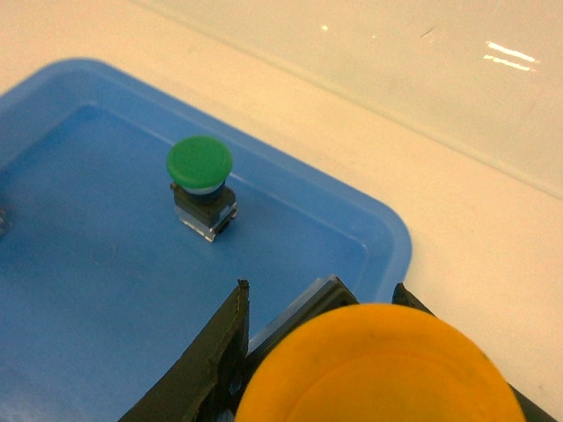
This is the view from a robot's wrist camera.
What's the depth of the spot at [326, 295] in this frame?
0.091 m.

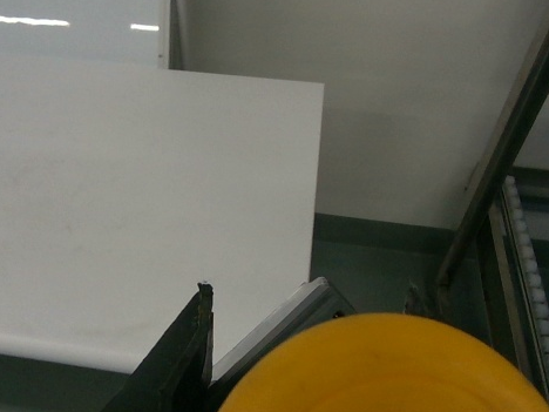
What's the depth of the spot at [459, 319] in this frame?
1.225 m.

